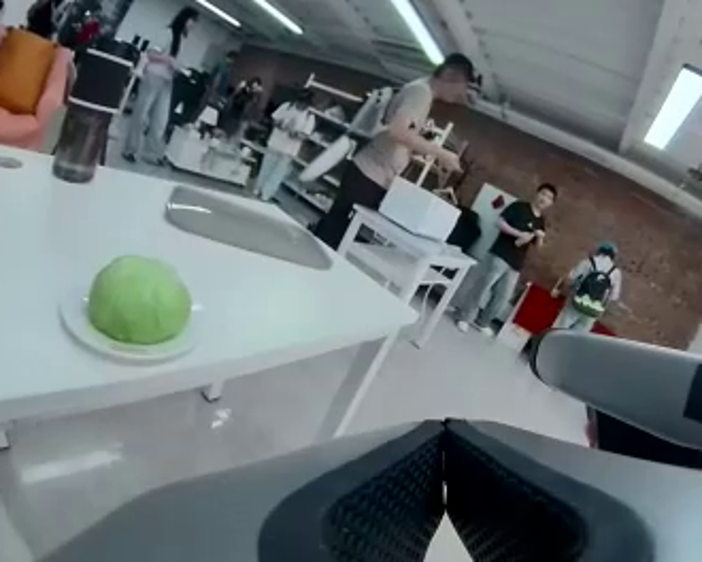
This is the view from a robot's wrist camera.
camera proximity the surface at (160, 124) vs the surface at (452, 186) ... surface at (160, 124)
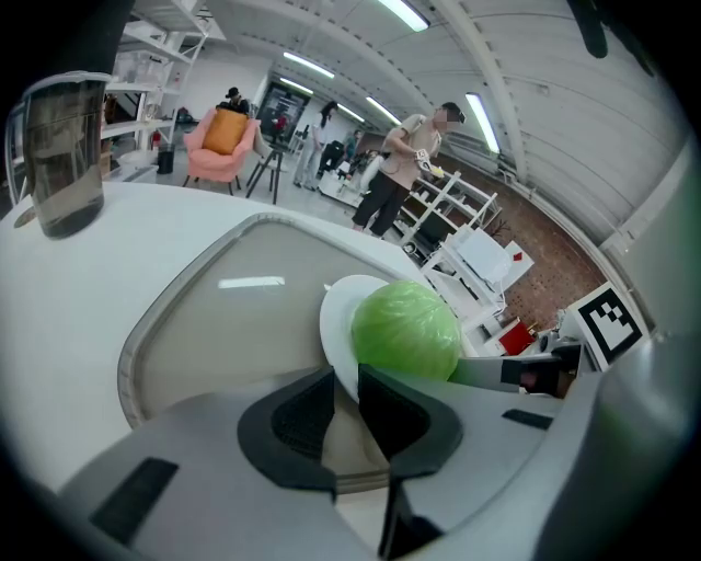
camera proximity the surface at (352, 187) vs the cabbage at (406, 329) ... cabbage at (406, 329)
